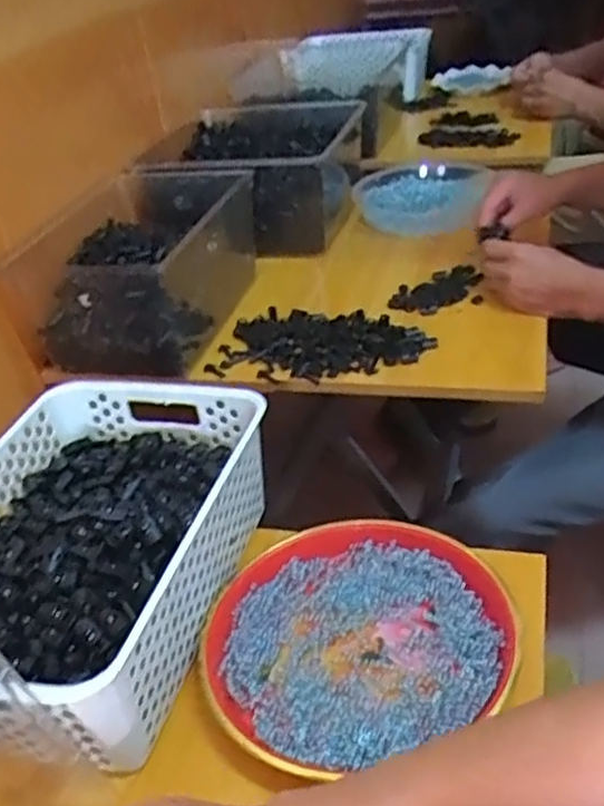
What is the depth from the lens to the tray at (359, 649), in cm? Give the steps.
Edge pixels: (200, 655), (520, 655)
Real size across the line of sight: about 23.0 cm
Apparent size = 520 - 200 = 320 px
Focal length: about 740 px
Depth = focal length * real size / apparent size = 740 * 23.0 / 320 = 53.2 cm
